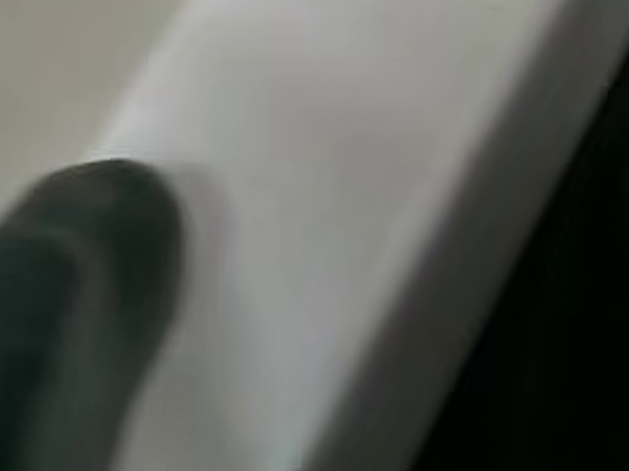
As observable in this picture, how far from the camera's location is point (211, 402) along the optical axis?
0.098 meters

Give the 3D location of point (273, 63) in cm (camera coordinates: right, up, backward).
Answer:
(-0.5, 2.2, -12.4)

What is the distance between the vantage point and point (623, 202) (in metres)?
0.096

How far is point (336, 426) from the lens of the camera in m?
0.078

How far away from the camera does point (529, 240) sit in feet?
0.328

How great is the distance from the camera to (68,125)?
0.401 feet

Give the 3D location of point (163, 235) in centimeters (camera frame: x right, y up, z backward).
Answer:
(-1.6, 0.0, -10.4)

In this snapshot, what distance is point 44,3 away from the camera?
0.117 m

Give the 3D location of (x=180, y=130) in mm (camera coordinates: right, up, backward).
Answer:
(-17, 14, -123)

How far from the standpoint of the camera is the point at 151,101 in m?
0.127

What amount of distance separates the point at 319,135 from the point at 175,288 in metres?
0.025

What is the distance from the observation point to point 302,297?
97 millimetres

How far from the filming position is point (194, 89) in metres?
0.126
